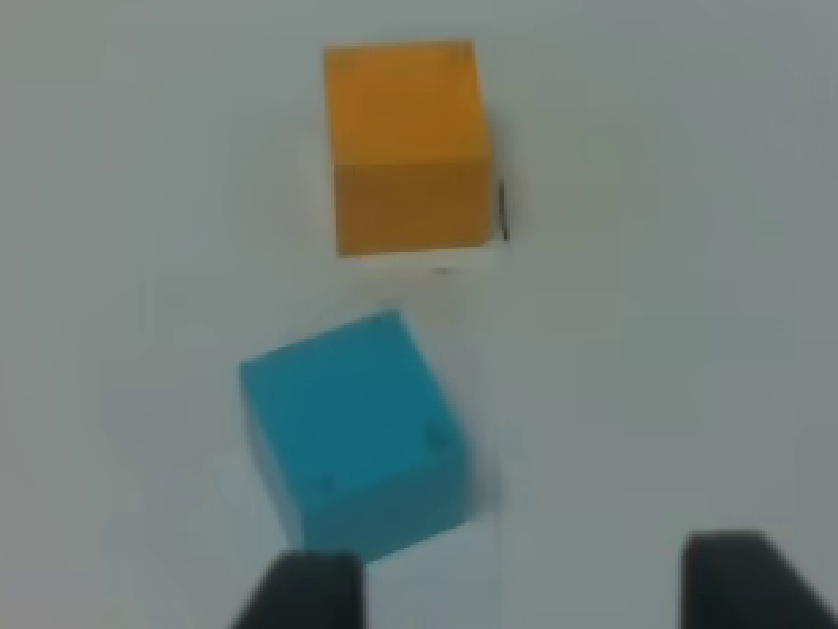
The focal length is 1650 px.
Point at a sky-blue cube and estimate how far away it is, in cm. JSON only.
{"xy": [359, 440], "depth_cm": 36.6}
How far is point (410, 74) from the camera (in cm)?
43.3
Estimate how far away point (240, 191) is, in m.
0.455
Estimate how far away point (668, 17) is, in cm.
50.3
